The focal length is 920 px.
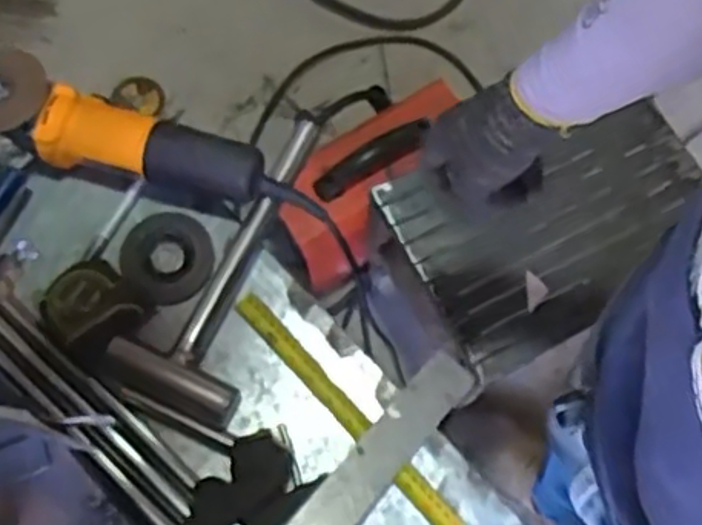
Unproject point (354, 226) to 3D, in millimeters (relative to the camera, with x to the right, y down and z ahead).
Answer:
(4, -49, 1255)

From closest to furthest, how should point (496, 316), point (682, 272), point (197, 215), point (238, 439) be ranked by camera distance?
point (682, 272) < point (238, 439) < point (197, 215) < point (496, 316)

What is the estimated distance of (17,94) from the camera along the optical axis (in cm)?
83.0

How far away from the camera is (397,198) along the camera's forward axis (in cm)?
105.3

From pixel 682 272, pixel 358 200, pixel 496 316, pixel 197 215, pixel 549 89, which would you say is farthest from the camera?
pixel 358 200

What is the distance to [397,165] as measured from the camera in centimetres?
123.4

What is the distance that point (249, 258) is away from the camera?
854 mm

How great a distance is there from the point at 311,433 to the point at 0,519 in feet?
0.920

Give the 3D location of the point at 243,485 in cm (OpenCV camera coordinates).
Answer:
(-9.1, 18.8, 76.9)

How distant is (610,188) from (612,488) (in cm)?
57.3

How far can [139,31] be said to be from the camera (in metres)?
1.581

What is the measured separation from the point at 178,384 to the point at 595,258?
0.491 m

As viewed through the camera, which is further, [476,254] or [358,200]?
[358,200]

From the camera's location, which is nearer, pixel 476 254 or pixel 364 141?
pixel 476 254

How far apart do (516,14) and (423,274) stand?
72.0cm

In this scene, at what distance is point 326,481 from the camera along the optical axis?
77.8cm

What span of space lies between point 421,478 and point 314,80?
2.858 ft

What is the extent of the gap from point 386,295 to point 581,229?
0.437 metres

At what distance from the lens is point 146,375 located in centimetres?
80.2

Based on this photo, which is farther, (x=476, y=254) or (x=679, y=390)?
(x=476, y=254)

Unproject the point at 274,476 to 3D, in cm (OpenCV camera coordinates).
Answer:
(-6.5, 18.2, 77.5)

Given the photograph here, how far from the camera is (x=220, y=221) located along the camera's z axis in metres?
0.865

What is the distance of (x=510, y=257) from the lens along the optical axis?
1027 mm
